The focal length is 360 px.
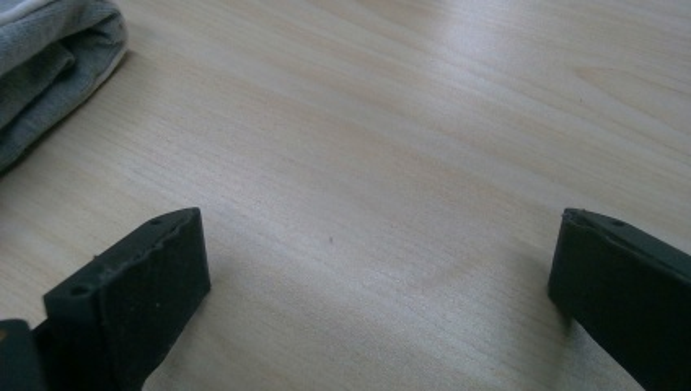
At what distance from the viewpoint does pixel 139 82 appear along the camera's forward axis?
0.429ft

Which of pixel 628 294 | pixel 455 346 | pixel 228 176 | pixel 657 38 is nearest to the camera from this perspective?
pixel 628 294

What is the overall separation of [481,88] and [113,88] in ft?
0.443

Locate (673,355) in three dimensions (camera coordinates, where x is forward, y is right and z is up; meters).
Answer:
(0.058, 0.054, -0.026)

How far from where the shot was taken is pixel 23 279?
0.325ft

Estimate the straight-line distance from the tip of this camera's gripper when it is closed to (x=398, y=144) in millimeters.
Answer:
26

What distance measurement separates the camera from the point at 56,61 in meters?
0.113

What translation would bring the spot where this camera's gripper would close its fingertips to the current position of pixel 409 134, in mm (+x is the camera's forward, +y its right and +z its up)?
(7, 13, 27)

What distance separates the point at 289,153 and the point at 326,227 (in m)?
0.029

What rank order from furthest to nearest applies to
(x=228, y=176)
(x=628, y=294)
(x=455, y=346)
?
(x=228, y=176)
(x=455, y=346)
(x=628, y=294)

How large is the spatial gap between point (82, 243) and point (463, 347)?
111mm

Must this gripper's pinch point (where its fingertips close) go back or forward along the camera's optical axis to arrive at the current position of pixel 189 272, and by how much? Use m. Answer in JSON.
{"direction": "back", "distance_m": 0.037}

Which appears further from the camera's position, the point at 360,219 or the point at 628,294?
the point at 360,219

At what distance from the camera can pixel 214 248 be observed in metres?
0.103

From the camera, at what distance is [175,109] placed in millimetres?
125

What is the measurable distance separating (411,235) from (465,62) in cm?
7.4

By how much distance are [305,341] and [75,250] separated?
0.073 metres

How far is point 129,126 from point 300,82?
62 mm

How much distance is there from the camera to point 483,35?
14.0cm

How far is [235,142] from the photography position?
119mm

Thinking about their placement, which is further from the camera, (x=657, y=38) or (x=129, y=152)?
(x=657, y=38)

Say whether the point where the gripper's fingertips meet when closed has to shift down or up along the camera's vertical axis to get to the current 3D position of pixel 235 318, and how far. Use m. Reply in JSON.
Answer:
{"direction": "down", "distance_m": 0.026}

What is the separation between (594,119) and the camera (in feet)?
0.401

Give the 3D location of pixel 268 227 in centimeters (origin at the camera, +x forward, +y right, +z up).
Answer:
(10.6, -2.3, -1.0)

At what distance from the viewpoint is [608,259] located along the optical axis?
0.216ft

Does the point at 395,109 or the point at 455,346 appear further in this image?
the point at 395,109

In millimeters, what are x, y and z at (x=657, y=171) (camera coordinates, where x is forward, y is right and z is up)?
(113, 100, 7)
